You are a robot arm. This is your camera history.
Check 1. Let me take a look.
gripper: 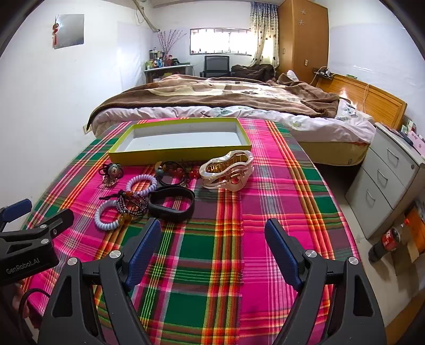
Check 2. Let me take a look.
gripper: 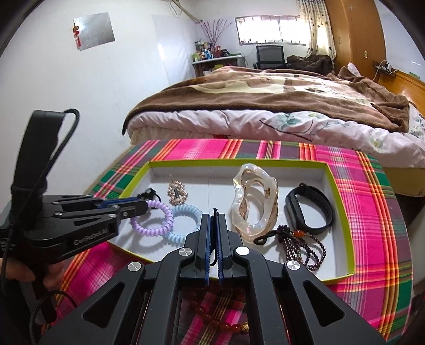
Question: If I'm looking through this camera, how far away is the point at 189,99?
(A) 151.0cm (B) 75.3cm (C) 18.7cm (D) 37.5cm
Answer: B

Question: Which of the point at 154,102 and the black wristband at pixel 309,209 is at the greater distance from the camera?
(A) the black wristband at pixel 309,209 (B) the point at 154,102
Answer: B

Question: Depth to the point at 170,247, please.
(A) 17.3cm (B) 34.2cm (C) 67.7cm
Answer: A

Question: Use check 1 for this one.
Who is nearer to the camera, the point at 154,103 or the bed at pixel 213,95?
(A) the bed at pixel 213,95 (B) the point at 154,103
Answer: B

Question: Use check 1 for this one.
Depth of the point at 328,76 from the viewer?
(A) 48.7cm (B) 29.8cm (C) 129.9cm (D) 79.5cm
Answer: C

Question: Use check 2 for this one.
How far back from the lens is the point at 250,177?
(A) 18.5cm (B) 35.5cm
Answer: A

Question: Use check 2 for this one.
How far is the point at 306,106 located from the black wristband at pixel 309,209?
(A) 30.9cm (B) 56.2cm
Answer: B

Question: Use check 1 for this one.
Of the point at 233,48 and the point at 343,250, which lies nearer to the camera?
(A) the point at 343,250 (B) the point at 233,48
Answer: A

